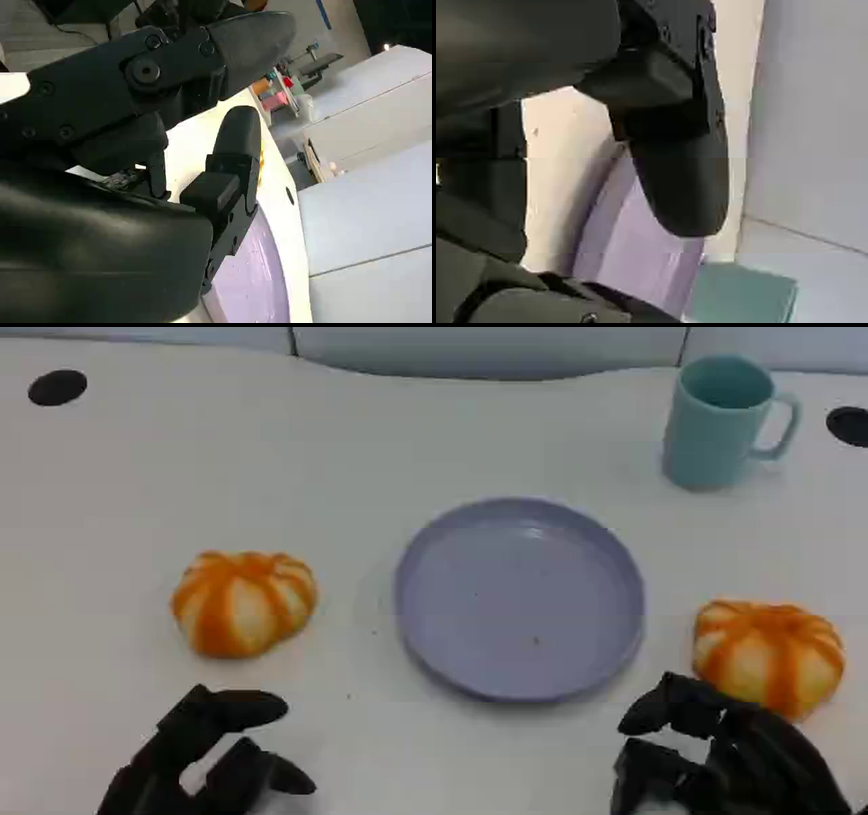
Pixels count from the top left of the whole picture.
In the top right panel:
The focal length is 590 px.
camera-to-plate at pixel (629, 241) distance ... 39.7 cm
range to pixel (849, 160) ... 61.5 cm
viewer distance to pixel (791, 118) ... 63.3 cm
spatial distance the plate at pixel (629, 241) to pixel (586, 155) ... 10.6 cm
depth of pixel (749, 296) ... 55.4 cm
